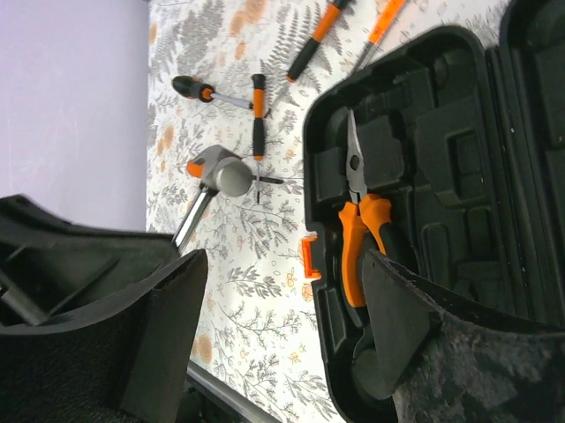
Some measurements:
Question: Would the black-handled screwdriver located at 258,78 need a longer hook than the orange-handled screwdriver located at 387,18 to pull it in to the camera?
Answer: yes

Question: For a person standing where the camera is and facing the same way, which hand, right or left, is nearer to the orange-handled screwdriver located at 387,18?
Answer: right

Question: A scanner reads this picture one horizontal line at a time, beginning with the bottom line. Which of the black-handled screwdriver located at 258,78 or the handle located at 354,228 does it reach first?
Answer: the handle

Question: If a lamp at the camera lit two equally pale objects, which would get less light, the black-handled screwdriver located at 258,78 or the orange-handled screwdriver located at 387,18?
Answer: the black-handled screwdriver

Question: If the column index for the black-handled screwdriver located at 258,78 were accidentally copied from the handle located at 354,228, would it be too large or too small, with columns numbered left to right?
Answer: too large

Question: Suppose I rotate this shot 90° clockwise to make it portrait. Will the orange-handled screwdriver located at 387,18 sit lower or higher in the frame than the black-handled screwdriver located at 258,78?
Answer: lower

